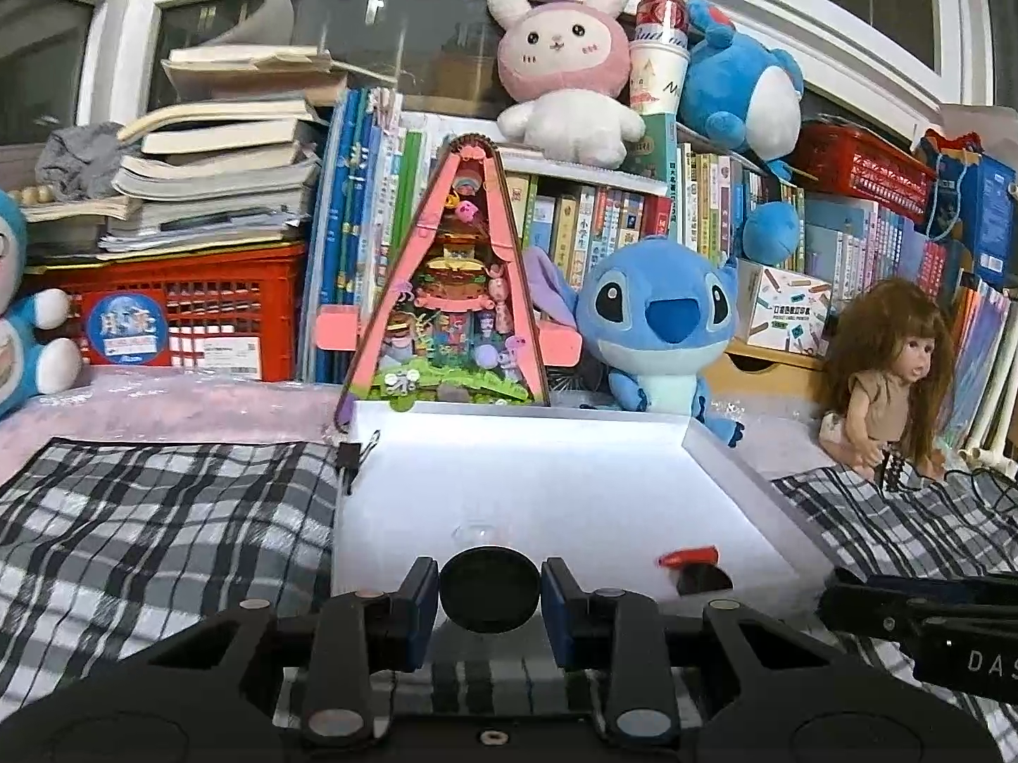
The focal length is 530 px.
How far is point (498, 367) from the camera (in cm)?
42.7
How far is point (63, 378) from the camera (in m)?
0.375
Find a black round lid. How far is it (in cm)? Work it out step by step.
Position in the image: (490, 590)
Edge pixels: (490, 546), (490, 633)
Apparent size = 633 - 546 = 87 px
True size ~ 2.8 cm
Distance from the camera = focal length * true size / apparent size = 530 * 2.8 / 87 = 17.1 cm
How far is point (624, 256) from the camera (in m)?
0.420
